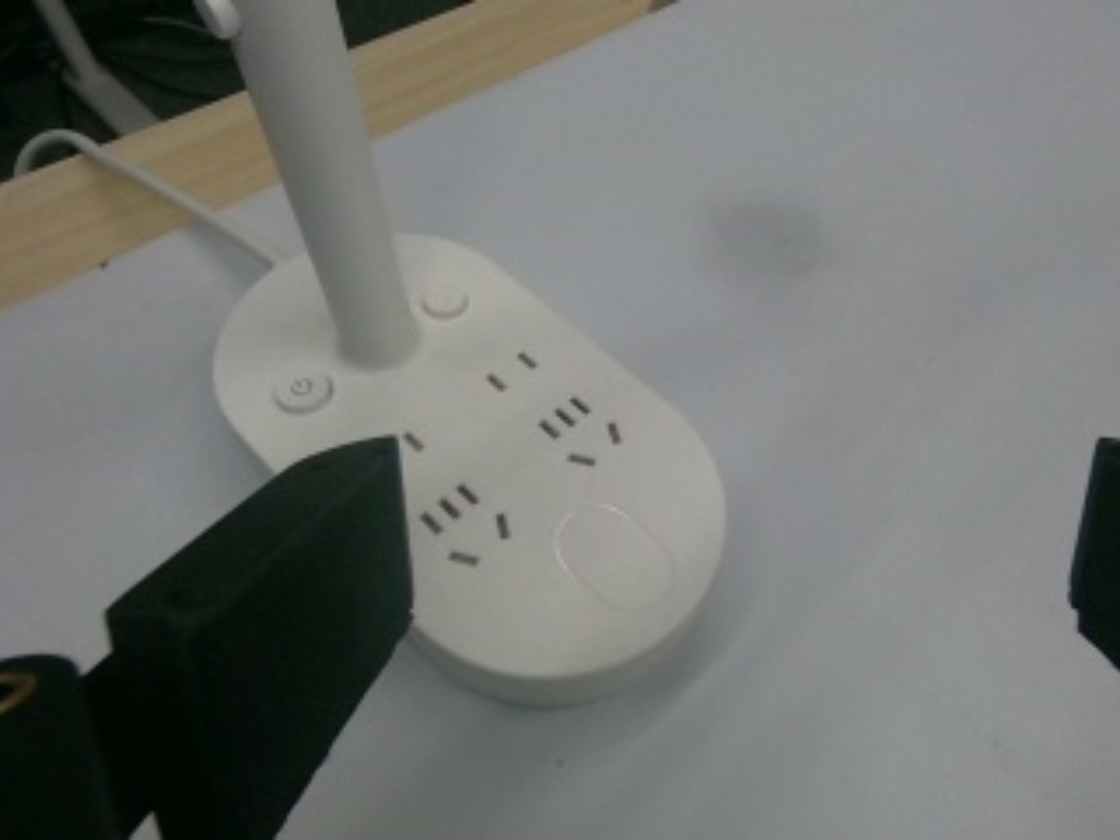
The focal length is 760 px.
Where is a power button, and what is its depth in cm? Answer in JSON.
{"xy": [302, 390], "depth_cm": 22.5}
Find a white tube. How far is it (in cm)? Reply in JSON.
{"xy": [288, 43], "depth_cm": 14.9}
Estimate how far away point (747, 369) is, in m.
0.292
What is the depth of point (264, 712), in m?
0.066
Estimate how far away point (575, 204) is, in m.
0.329
